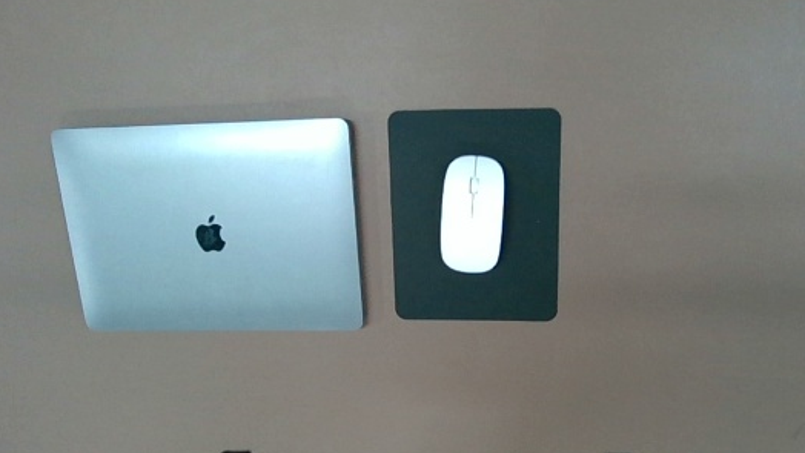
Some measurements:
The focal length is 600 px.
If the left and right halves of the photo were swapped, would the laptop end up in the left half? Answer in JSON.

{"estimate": "no"}

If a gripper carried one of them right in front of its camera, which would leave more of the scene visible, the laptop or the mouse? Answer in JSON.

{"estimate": "the mouse"}

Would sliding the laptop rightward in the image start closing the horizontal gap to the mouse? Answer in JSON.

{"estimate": "yes"}

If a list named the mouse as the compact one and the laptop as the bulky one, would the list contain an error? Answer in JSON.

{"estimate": "no"}

